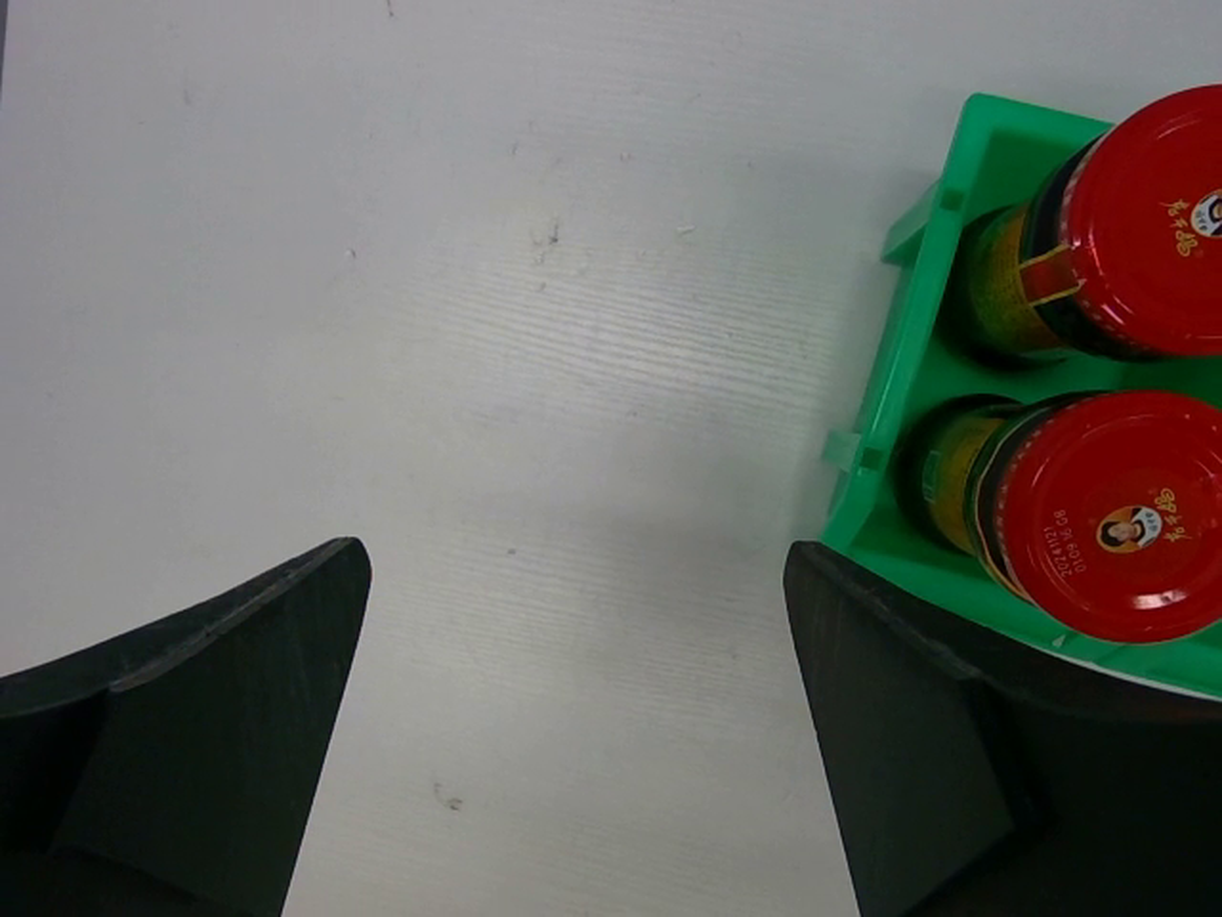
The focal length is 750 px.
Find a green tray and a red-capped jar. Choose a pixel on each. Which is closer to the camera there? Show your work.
Green tray: at (1007, 144), depth ~ 24.4 cm
Red-capped jar: at (1083, 497), depth ~ 18.9 cm
Compare the depths: 18.9 < 24.4
Answer: red-capped jar
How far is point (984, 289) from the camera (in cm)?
25.2
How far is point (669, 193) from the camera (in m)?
0.331
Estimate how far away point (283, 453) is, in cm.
36.3
